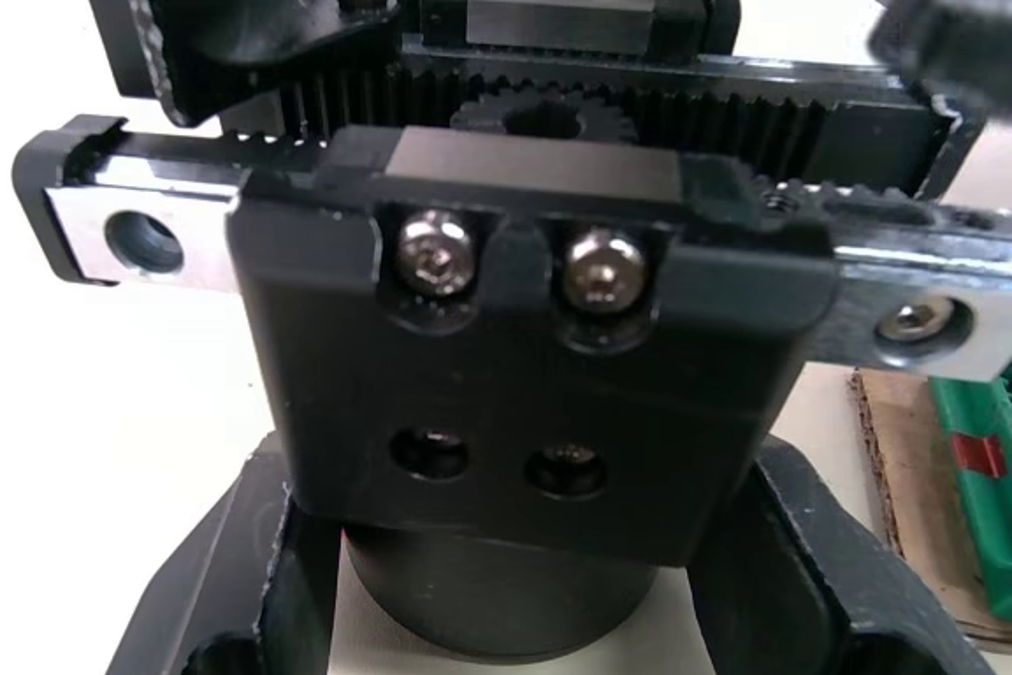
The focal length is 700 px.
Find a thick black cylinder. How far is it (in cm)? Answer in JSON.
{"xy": [487, 600], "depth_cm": 7.5}
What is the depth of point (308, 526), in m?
0.068
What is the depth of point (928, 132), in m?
0.065
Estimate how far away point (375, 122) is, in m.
0.070
